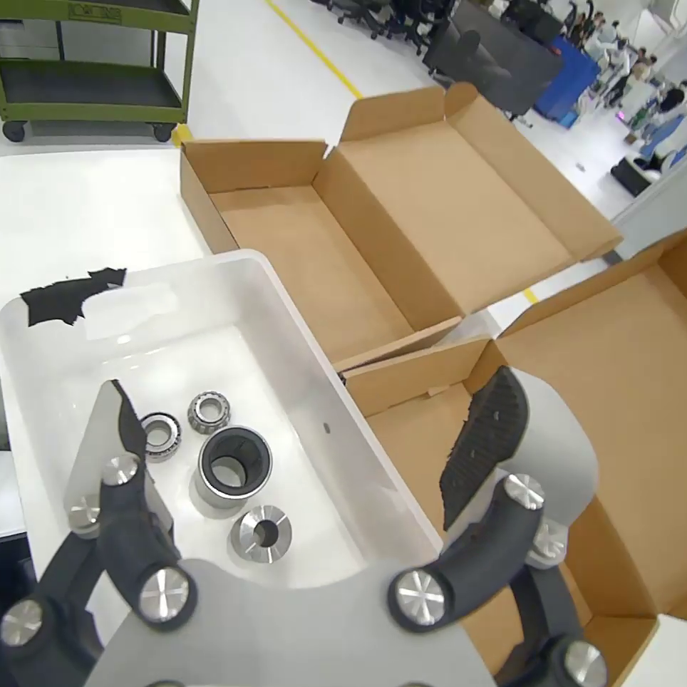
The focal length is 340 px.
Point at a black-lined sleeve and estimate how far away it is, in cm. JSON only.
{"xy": [235, 463], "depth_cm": 29.6}
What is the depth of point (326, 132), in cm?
170.4
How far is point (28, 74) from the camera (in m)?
1.066
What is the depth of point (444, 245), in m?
0.419
